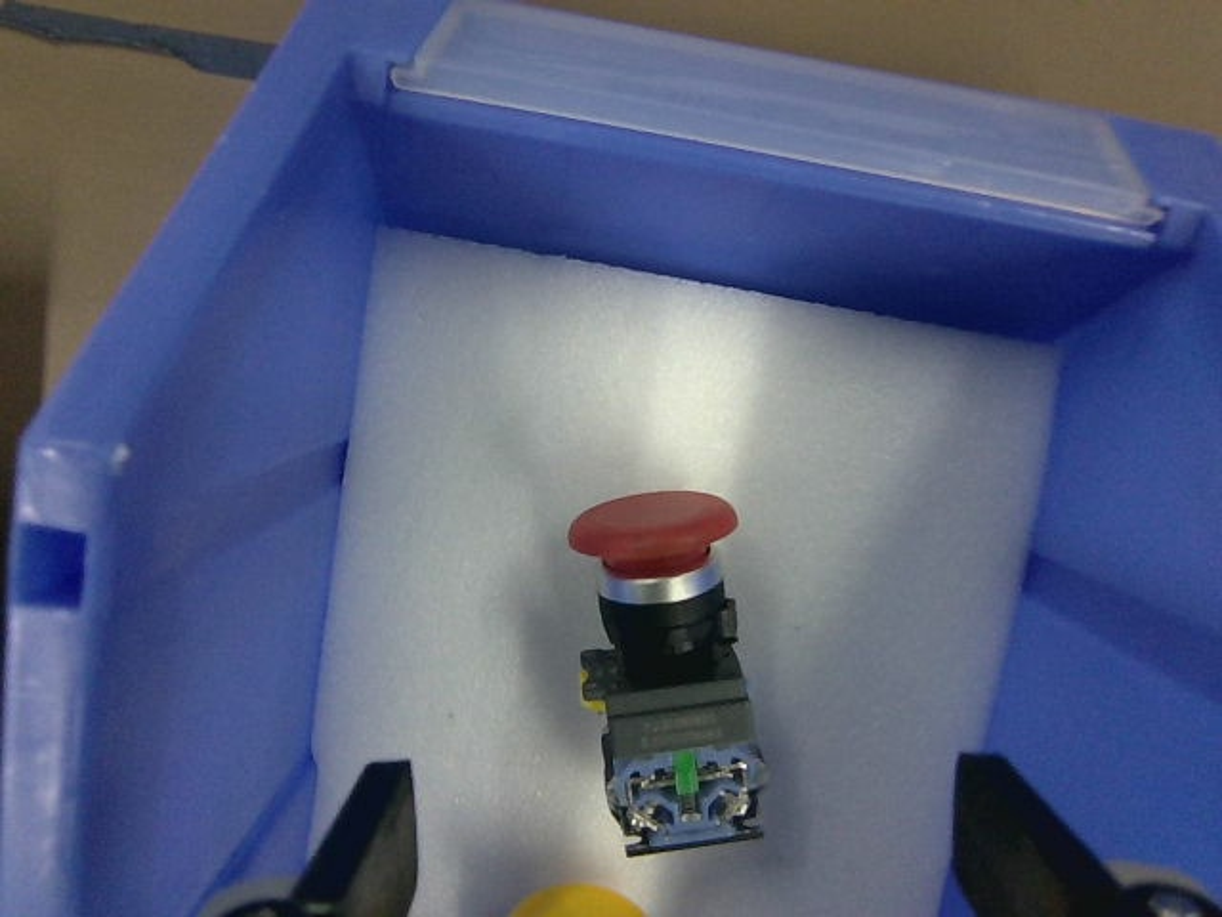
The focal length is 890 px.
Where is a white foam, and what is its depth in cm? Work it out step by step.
Pixel: (537, 386)
Edges: (337, 561), (996, 672)
Apparent span = sqrt((996 - 337)^2 + (672 - 561)^2) = 668 px
Actual span: about 17.3 cm
Distance from the camera = focal length * actual span / apparent span = 890 * 17.3 / 668 = 23.0 cm
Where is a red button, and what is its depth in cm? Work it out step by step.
Pixel: (646, 535)
Edges: (569, 534), (724, 534)
Apparent span = 724 - 569 = 155 px
Actual span: about 3.4 cm
Distance from the camera = focal length * actual span / apparent span = 890 * 3.4 / 155 = 19.5 cm
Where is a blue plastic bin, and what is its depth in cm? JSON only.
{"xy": [180, 476], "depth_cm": 13.0}
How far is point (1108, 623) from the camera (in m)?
0.195
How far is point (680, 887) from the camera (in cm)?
23.8
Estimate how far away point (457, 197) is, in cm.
20.1
